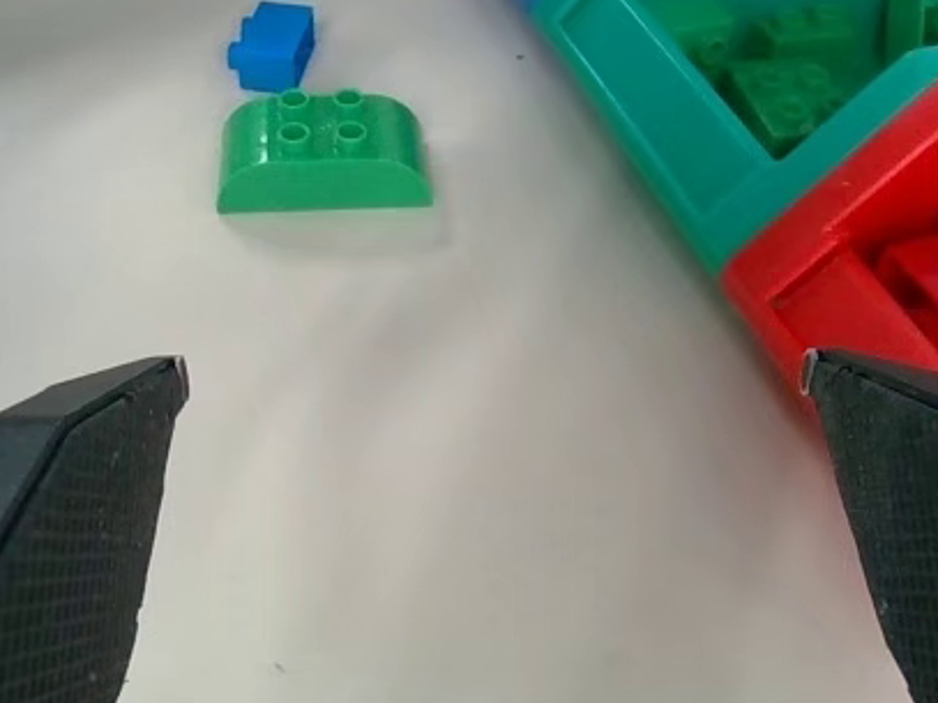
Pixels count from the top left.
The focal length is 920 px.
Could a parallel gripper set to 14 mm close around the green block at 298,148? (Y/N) N.
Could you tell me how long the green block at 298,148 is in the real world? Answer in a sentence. Measured along its longest side, the green block at 298,148 is about 56 mm.
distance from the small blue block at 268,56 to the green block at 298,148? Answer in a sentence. As the crow flies, the small blue block at 268,56 to the green block at 298,148 is 54 mm.
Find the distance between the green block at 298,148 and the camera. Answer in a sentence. Measured from the camera, the green block at 298,148 is 252 mm away.
